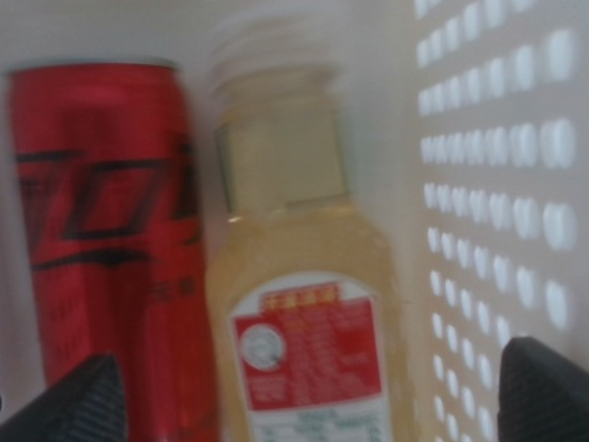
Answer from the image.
jaw tips to the red can at 105,250 forward along the approach axis (inches): 2.4
gripper tip distance to the yellow bottle at 303,330 (inches): 2.1
vertical aim offset for the red can at 105,250, gripper frame (inches; use signs: + is up): 0.1
the red can at 105,250 L/R of the gripper: left
